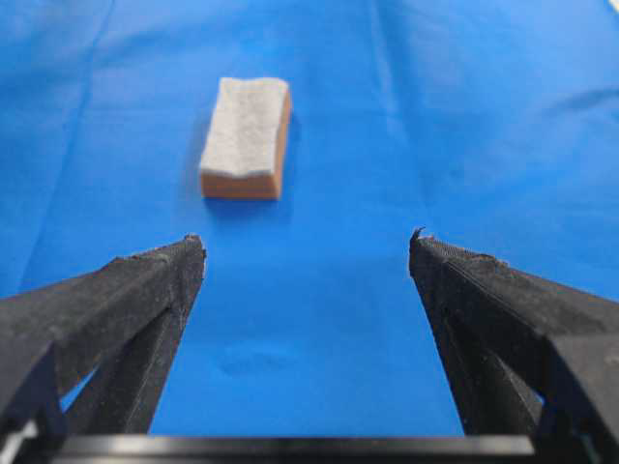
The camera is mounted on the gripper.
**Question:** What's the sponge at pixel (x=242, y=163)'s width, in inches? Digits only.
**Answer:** 2.4

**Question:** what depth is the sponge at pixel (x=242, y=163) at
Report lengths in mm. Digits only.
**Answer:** 442

